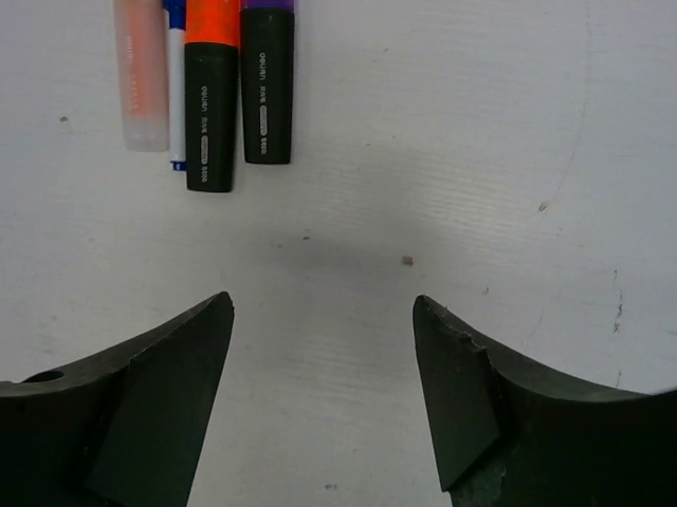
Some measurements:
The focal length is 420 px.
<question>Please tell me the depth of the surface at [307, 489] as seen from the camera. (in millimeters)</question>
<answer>245</answer>
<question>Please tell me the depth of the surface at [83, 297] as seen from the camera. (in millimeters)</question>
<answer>246</answer>
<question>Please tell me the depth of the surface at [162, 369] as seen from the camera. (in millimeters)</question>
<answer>92</answer>
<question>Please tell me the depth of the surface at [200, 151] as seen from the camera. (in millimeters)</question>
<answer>214</answer>
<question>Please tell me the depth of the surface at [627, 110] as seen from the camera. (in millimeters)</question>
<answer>201</answer>
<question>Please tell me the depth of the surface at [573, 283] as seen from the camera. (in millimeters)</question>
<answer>214</answer>
